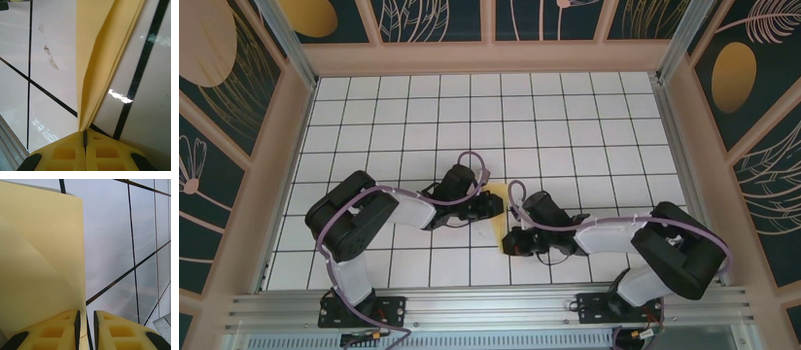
Operator: In this picture, how far from the camera is the sheet @ 104,53? Use cm.
Robot: 7.6 centimetres
Operator: Looking at this photo, what's the depth of the surface at 87,72? Use cm.
Robot: 8.6 centimetres
Operator: Based on this photo, what's the distance between the sheet @ 104,53 and the surface at 110,57? Use cm.
Robot: 0.4 centimetres
